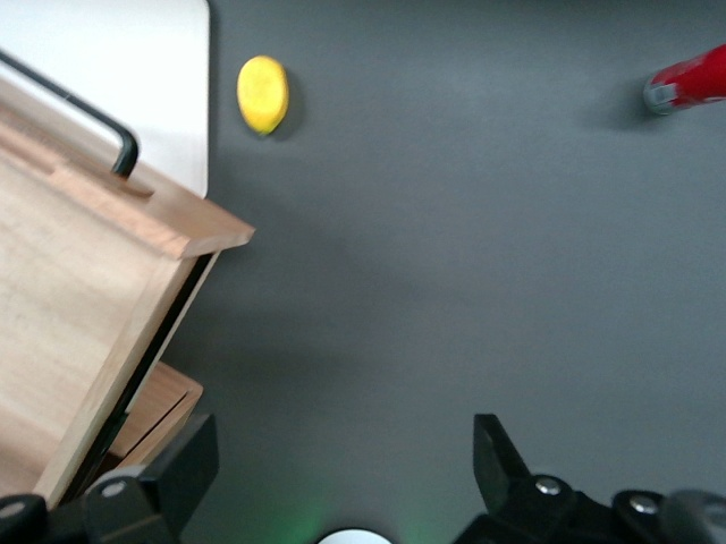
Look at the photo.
Where along the depth axis is the yellow lemon at (262,93), counting from the camera? Use inches. Return JSON. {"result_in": 19.5}
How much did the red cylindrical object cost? I can't tell its price from a photo.
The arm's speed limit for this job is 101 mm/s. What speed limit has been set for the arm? The arm's speed limit is 101 mm/s.
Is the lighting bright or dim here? Rather dim, with soft shadows
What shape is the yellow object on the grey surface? It is a rounded oval.
